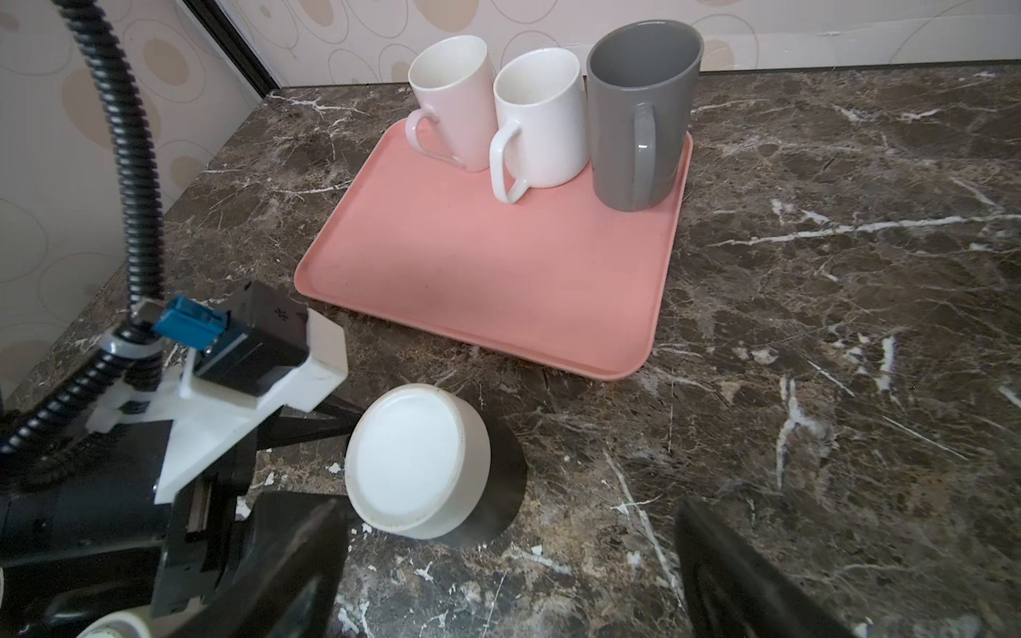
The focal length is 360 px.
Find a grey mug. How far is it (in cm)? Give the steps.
Position in the image: (646, 58)
Edges: (587, 103), (687, 123)
Span in the image = √((687 - 587)² + (123 - 103)²) = 102 px
Actual span ≈ 7.6 cm
Depth = focal length · actual span / span in the image = 360 · 7.6 / 102 = 26.8 cm
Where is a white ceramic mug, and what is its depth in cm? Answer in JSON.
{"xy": [540, 140], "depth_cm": 32.7}
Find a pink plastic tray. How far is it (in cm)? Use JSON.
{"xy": [536, 280], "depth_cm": 33.0}
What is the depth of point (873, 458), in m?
0.22
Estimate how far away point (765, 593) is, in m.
0.06
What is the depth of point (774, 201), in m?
0.31
